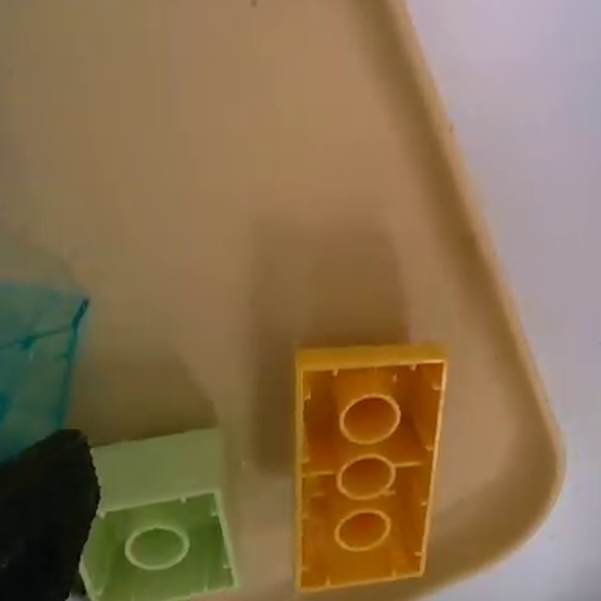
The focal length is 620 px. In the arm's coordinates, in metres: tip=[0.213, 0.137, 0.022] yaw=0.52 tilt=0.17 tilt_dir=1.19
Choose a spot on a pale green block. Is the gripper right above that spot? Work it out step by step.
Pale green block: pixel (156, 567)
Spot straight below the gripper: (368, 353)
Gap right in the image ≈ -0.048 m
Gap up in the image ≈ -0.047 m
Image right, in the arm's axes = (cos(yaw), sin(yaw)) = (cos(0.52), sin(0.52)) = (0.868, 0.497)
Image up, in the arm's axes = (-sin(yaw), cos(yaw)) = (-0.497, 0.868)
Move = gap right × image right + gap up × image up = -0.048 × (0.868, 0.497) + (-0.047) × (-0.497, 0.868) = (-0.018, -0.065) m
Goal = tip + move = (0.213, 0.137) + (-0.018, -0.065) = (0.195, 0.072) m
Length of the move = √((-0.018)² + (-0.065)²) = 0.067 m
Lined up (within 0.02 m)? 0.067 ≥ 0.02, so no
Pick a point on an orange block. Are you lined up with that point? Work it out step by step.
Orange block: pixel (362, 481)
Spot straight below the gripper: (368, 353)
Gap right in the image ≈ -0.002 m
Gap up in the image ≈ -0.033 m
Image right, in the arm's axes = (cos(yaw), sin(yaw)) = (cos(0.52), sin(0.52)) = (0.868, 0.497)
Image up, in the arm's axes = (-sin(yaw), cos(yaw)) = (-0.497, 0.868)
Move = gap right × image right + gap up × image up = -0.002 × (0.868, 0.497) + (-0.033) × (-0.497, 0.868) = (0.015, -0.030) m
Goal = tip + move = (0.213, 0.137) + (0.015, -0.030) = (0.228, 0.107) m
Length of the move = √(0.015² + (-0.030)²) = 0.034 m
Lined up (within 0.02 m)? 0.034 ≥ 0.02, so no
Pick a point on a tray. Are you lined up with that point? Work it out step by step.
Tray: pixel (448, 139)
Spot straight below the gripper: (368, 353)
Gap right in the image ≈ 0.019 m
Gap up in the image ≈ 0.040 m
Image right, in the arm's axes = (cos(yaw), sin(yaw)) = (cos(0.52), sin(0.52)) = (0.868, 0.497)
Image up, in the arm's axes = (-sin(yaw), cos(yaw)) = (-0.497, 0.868)
Move = gap right × image right + gap up × image up = 0.019 × (0.868, 0.497) + 0.040 × (-0.497, 0.868) = (-0.003, 0.044) m
Goal = tip + move = (0.213, 0.137) + (-0.003, 0.044) = (0.210, 0.181) m
Length of the move = √((-0.003)² + 0.044²) = 0.044 m
Lined up (within 0.02 m)? 0.044 ≥ 0.02, so no
